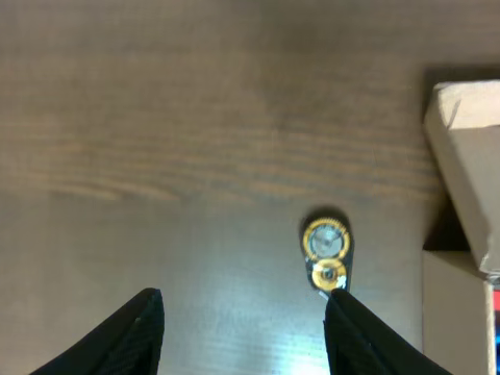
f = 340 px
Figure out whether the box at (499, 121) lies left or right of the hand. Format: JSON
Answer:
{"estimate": "right"}
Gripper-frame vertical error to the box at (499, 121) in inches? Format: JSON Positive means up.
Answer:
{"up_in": 0.1}
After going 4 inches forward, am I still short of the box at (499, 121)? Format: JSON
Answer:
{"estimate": true}
